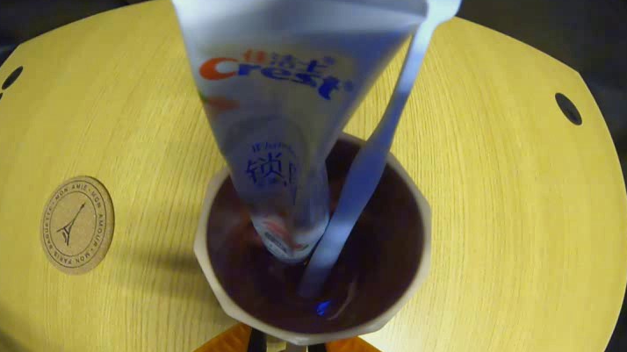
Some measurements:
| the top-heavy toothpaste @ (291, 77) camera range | 2.0 inches |
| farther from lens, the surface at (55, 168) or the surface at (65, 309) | the surface at (55, 168) |
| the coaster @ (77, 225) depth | 6.5 inches |
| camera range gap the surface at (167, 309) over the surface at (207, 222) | 2.9 inches |
